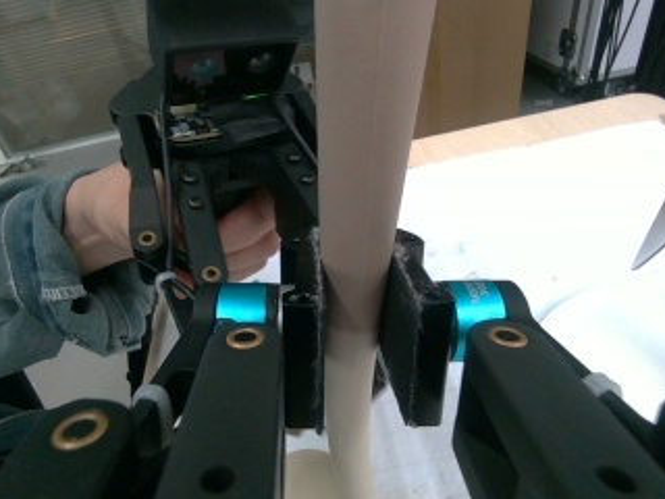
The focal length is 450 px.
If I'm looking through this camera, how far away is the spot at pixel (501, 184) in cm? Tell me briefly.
That's 43.8 centimeters.
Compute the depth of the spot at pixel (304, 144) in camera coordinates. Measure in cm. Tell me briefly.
Roughly 18.4 centimeters.
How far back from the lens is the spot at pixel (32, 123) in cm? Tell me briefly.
Looks like 237.7 centimeters.
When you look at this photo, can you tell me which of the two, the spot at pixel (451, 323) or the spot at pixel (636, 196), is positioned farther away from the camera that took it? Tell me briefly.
I think the spot at pixel (636, 196).
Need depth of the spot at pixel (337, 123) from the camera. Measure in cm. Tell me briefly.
About 7.0 centimeters from the camera.
